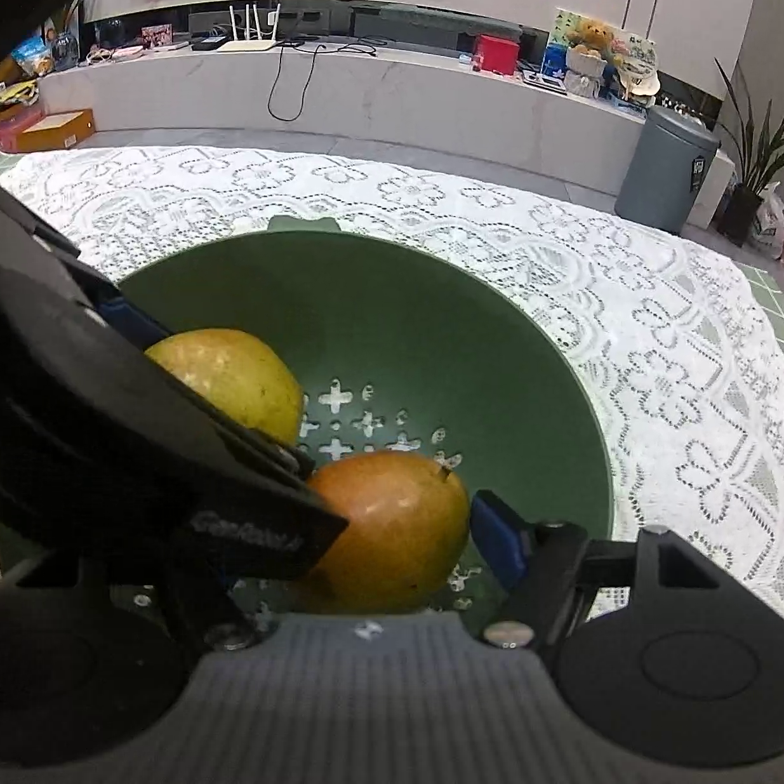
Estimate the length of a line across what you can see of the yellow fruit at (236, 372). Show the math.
True span ~ 5.1 cm
Edge pixels: (183, 332), (300, 420)
Span in the image = sqrt((300 - 183)**2 + (420 - 332)**2) = 146 px
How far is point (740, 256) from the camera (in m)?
1.332
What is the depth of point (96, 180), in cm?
40.6
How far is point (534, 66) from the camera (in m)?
1.389
